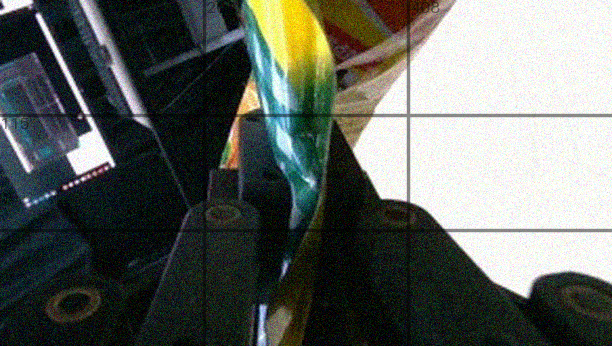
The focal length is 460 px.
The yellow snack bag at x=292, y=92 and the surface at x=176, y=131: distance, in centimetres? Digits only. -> 198
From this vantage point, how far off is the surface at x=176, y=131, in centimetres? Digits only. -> 197
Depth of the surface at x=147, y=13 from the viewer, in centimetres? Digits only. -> 185
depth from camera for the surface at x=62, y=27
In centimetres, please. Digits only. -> 161
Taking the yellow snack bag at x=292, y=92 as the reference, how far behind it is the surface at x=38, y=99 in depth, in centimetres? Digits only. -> 145
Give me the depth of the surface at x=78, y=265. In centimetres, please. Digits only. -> 214
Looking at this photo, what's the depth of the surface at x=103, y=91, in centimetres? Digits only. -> 167
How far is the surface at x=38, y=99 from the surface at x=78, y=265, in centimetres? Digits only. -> 96
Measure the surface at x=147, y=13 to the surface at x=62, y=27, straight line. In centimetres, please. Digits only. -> 37
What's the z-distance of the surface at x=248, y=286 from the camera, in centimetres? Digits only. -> 6
